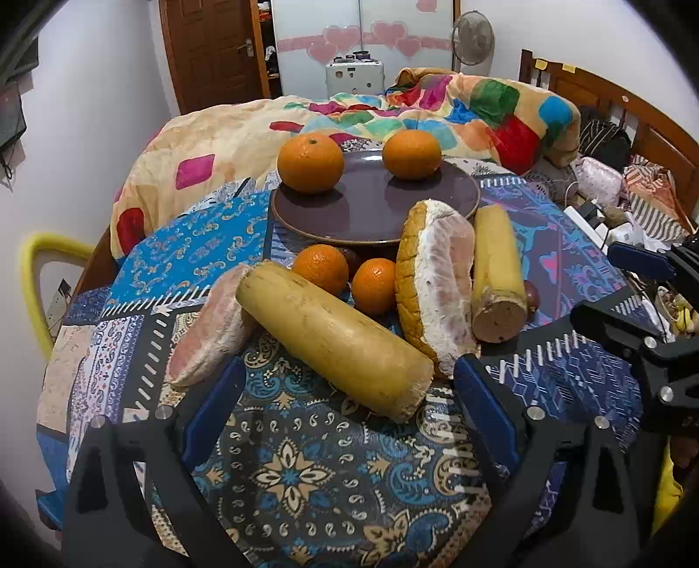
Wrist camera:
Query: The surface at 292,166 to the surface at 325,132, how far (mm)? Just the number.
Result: 255
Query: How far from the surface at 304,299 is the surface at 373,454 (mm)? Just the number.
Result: 81
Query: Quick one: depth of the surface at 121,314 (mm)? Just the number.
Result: 181
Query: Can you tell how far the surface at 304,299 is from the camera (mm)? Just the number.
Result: 123
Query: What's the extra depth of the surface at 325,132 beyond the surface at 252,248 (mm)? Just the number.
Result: 203
